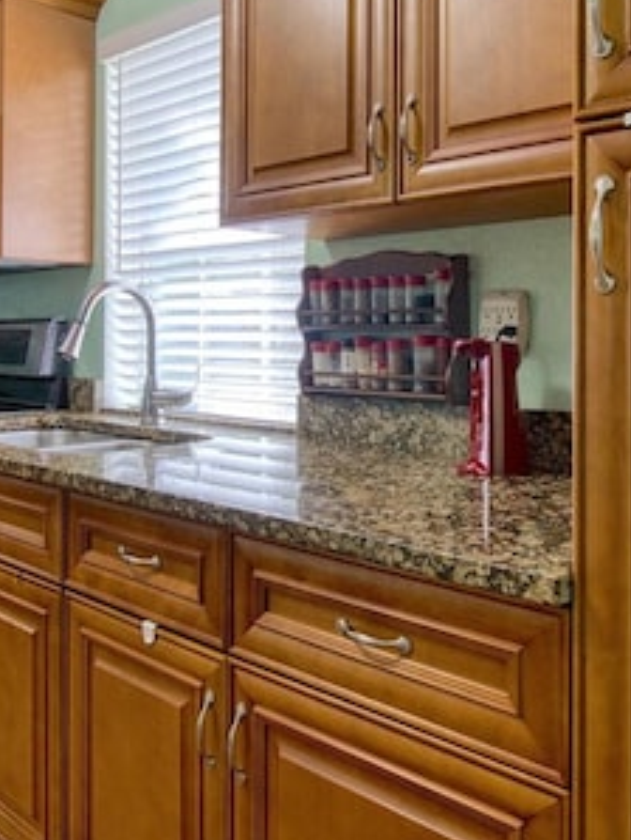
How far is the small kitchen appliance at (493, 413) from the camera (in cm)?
144.2
